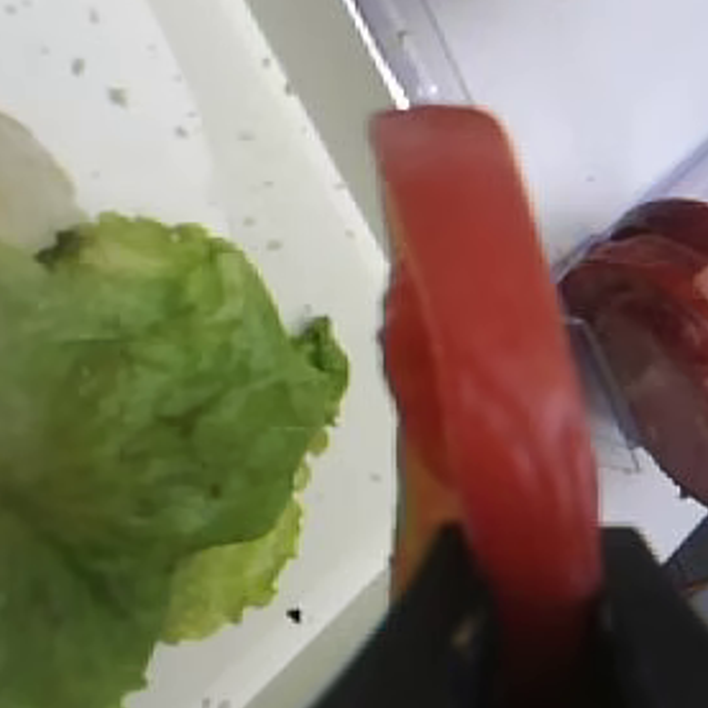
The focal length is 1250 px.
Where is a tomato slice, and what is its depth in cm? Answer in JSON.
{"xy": [474, 341], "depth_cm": 10.5}
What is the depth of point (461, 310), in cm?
10.7
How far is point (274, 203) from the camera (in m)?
0.273
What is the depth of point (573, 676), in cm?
10.5
